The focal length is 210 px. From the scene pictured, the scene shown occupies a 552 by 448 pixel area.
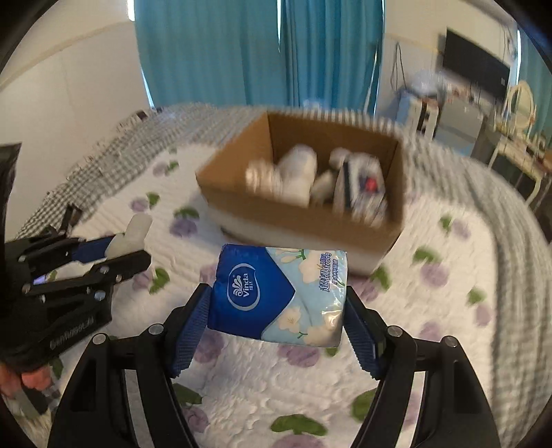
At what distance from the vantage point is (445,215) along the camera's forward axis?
0.934ft

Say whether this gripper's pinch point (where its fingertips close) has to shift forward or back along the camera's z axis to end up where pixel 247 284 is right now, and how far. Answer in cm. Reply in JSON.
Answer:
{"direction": "back", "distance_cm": 2.1}

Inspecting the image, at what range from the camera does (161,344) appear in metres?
0.066

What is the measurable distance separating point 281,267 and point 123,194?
43.3 cm

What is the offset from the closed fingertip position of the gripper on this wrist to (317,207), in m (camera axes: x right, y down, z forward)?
(0.035, -0.057, 0.049)

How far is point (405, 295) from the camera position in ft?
0.724

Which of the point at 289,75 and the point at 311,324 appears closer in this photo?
the point at 311,324

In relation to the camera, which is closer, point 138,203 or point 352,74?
point 138,203

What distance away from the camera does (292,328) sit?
9.4 cm

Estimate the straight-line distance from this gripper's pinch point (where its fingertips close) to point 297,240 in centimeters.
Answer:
10.3

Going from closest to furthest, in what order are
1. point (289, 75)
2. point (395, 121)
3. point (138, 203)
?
point (138, 203) < point (395, 121) < point (289, 75)

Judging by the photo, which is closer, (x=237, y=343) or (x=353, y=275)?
(x=237, y=343)

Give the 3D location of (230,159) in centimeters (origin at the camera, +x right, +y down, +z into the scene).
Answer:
(-5.8, -9.5, 26.7)

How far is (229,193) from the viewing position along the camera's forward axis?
21.1cm

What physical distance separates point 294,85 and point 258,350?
226.9 cm

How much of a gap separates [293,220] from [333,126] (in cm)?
18.4

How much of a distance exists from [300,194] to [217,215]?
0.375ft

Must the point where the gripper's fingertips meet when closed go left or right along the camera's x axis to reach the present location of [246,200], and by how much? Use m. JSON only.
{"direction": "left", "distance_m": 0.029}

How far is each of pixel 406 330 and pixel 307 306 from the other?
0.612ft

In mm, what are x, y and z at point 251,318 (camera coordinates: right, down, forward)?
(-12, 44, 100)

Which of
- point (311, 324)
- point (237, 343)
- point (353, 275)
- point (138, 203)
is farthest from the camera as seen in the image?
point (138, 203)

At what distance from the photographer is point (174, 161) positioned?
430 mm

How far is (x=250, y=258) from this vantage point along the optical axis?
11.5 centimetres

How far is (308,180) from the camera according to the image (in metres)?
0.296

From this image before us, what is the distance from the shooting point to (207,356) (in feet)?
0.649

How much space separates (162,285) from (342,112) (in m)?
0.580

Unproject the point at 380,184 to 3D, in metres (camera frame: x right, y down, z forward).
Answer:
(0.121, -0.054, 0.220)
